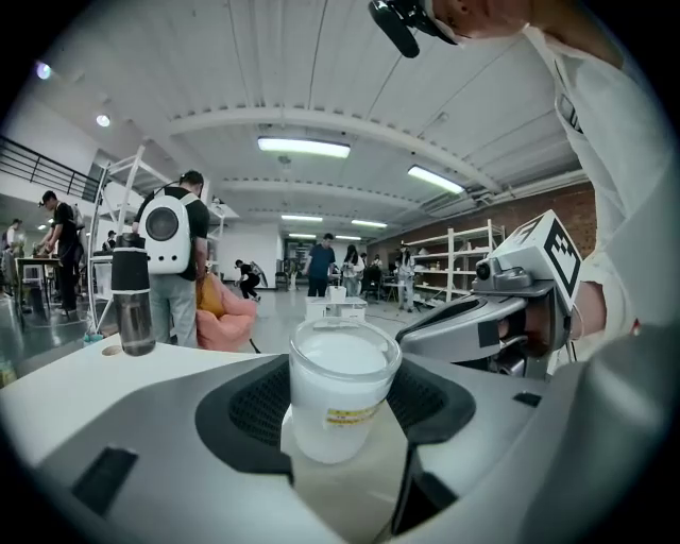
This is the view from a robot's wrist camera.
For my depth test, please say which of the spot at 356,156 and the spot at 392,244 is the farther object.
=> the spot at 392,244
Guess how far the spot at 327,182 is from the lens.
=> 336 cm
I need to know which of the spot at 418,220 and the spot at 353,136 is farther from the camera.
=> the spot at 418,220
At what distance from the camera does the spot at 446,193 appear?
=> 316 cm
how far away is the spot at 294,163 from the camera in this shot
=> 263 cm
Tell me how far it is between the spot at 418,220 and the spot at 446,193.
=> 165 cm
